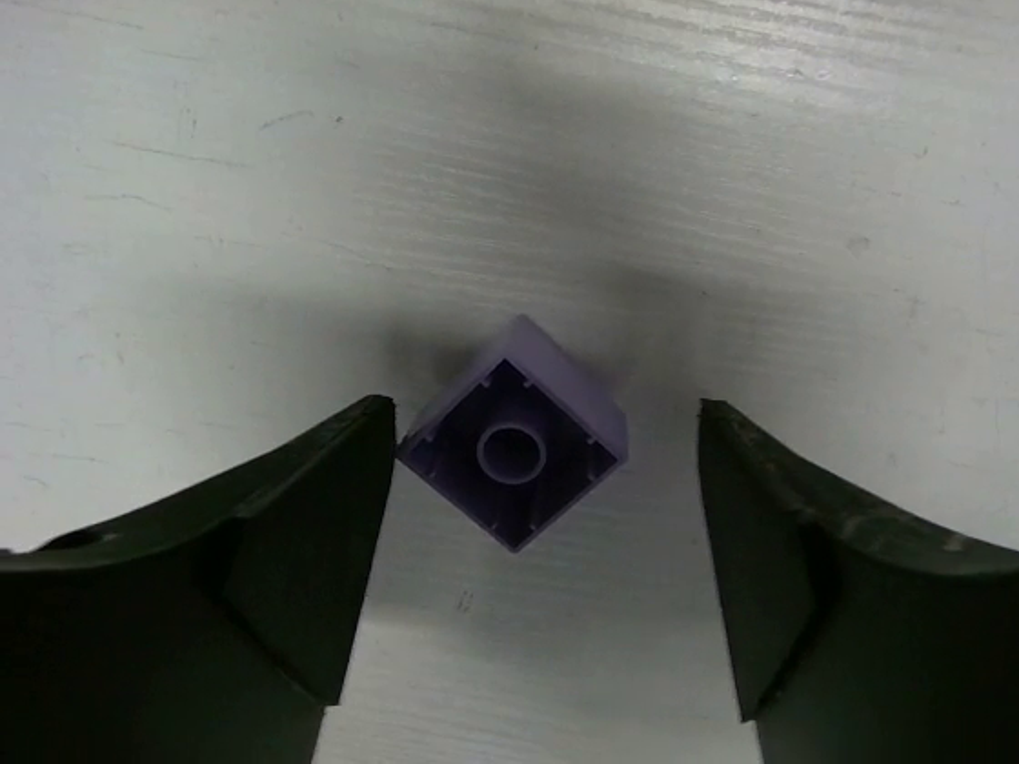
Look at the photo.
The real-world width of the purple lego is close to 0.037m.
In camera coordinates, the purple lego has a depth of 0.142m.
